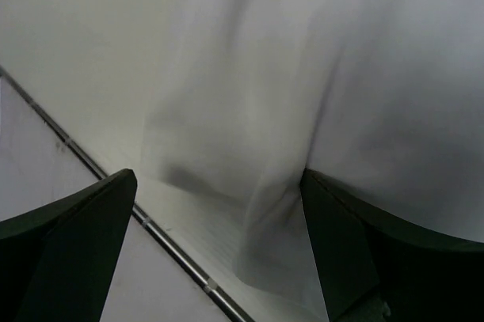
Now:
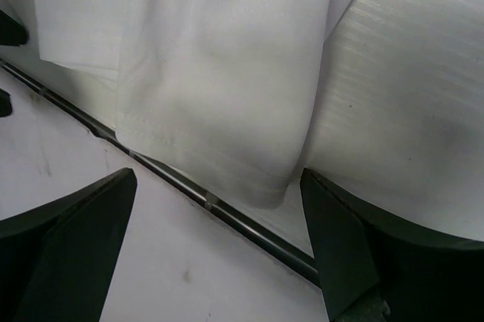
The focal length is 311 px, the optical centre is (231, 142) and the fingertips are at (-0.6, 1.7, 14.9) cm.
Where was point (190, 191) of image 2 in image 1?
[194, 272]
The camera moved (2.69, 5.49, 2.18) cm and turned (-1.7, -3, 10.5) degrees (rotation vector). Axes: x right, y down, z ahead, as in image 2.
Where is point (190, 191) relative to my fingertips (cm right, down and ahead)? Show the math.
In image 1: (194, 272)
Lens distortion: small
Without the rotation = (194, 272) rotated by (1.7, 3, -10.5) degrees = (234, 264)
Parallax in y = 264 - 191 = 73 px
Pixels from centre = 264 - 142 = 122 px
Depth = (focal length × move down - pixels from centre × move ahead) / parallax = (311 × 5.49 - 122 × 2.18) / 73 = (1707.39 - 265.96) / 73 = 1441.43 / 73 = 19.7 cm
Right of the camera = (x - centre x) × depth / focal length = (190 - 231) × 19.7 / 311 = -2.6 cm
Down from the camera = (y - centre y) × depth / focal length = (191 - 142) × 19.7 / 311 = 3.1 cm
Offset = (right, down, depth) - fingertips = (-2.6, 3.1, 19.7) - (-0.6, 1.7, 14.9) = (-2.0, 1.4, 4.8) cm
If I closed now, would that point be between the fingertips? no
